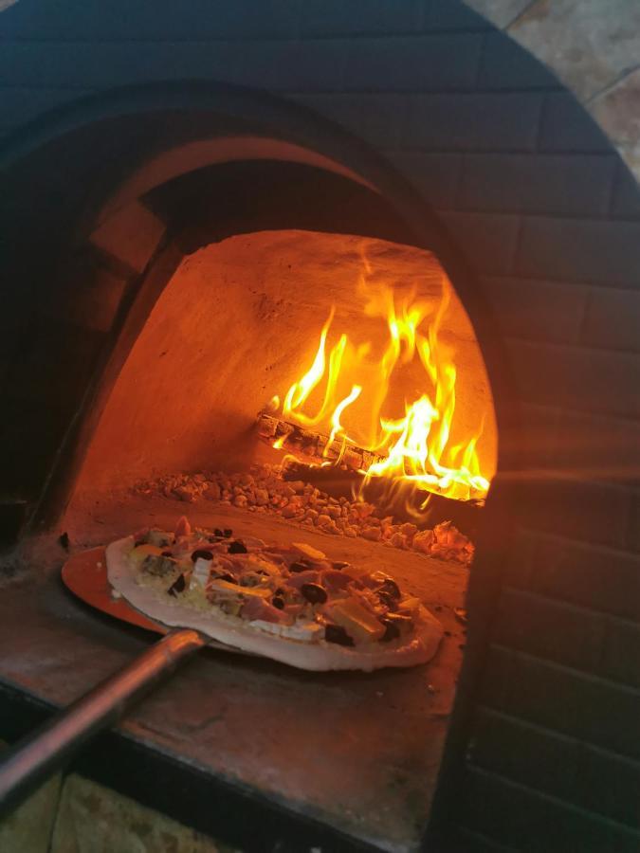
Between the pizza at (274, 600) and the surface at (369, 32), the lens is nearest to the surface at (369, 32).
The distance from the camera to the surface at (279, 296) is 117.5 cm.
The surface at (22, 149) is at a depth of 75.6 cm.
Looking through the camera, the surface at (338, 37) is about 67.2 cm away.
